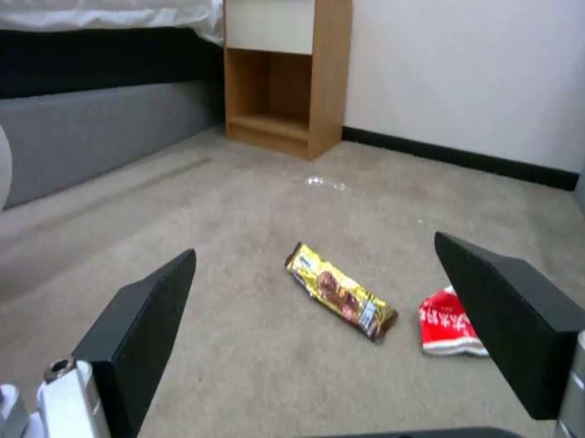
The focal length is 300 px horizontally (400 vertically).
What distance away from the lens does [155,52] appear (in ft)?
3.218

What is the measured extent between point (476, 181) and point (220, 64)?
105.0 cm

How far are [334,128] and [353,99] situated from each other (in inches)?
5.56

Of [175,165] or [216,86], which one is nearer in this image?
[175,165]

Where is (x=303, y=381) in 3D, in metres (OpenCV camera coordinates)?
(0.015, 0.162, 0.388)

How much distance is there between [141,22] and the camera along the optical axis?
86.7 centimetres

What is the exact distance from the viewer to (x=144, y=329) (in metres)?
0.086

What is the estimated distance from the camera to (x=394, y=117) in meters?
1.218

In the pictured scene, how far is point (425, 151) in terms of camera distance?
1.186 meters

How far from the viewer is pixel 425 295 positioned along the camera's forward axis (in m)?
0.535

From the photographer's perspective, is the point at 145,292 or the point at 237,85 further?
the point at 237,85

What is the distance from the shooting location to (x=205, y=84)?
50.48 inches

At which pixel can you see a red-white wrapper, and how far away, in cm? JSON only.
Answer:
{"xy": [448, 323], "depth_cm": 45.7}

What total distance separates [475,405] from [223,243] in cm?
47.9

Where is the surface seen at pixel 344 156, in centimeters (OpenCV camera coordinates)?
(20.3, -17.2, 116.4)

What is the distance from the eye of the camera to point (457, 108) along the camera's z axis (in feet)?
3.602

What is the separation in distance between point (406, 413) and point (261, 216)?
46.8 cm

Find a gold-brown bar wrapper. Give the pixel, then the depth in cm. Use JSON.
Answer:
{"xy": [340, 291], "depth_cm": 51.2}

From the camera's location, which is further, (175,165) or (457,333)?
(175,165)
